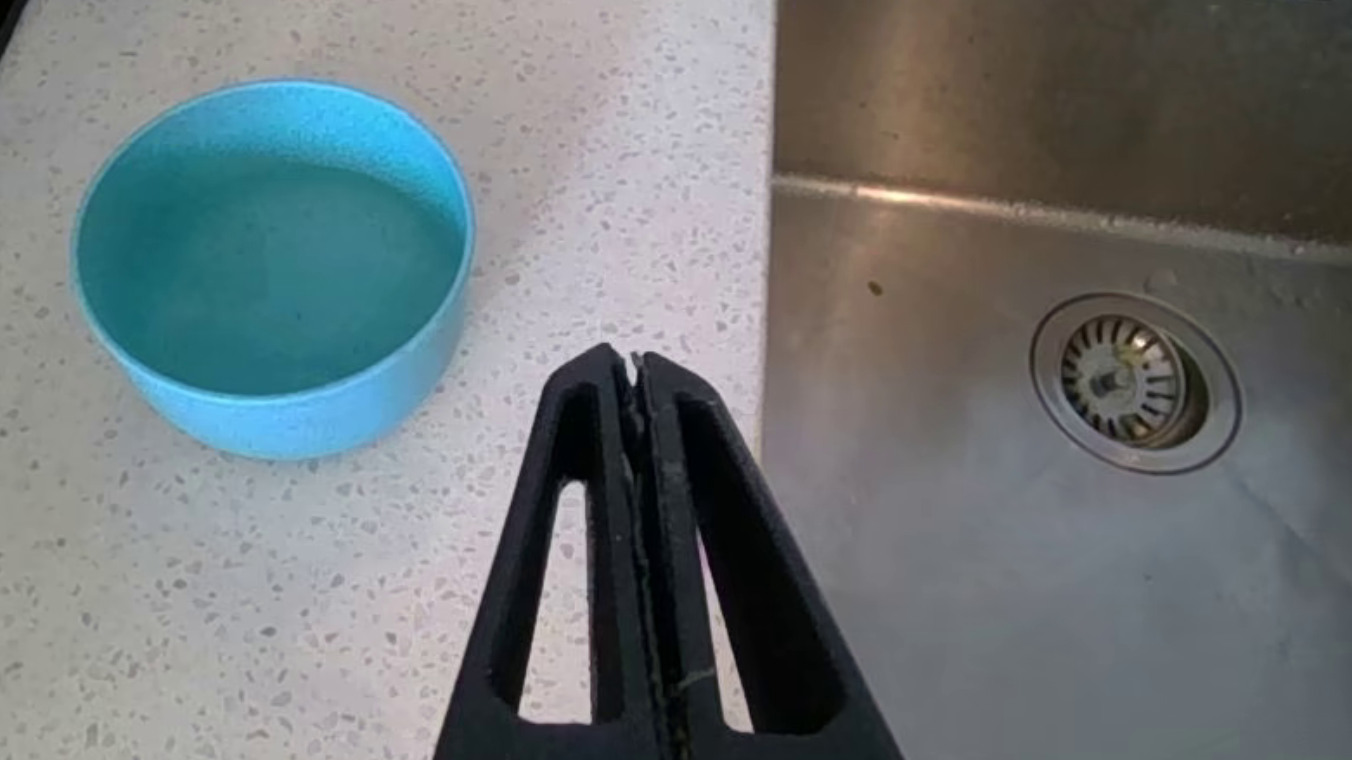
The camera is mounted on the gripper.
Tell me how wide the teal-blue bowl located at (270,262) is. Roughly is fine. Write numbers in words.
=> One hundred twenty-four millimetres
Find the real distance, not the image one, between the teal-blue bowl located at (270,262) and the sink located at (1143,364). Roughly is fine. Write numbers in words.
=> Three hundred ninety-two millimetres
